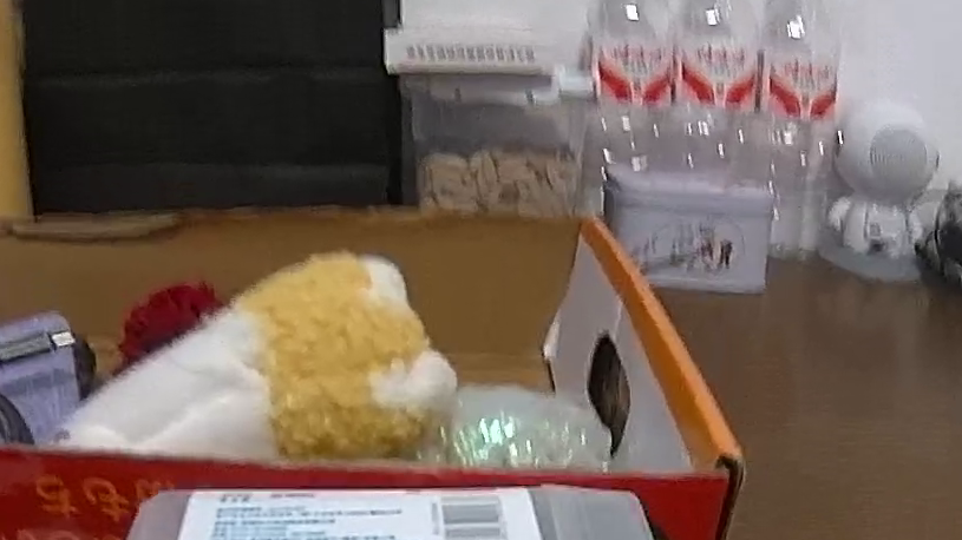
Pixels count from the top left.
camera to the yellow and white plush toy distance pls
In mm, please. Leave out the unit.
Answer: 212
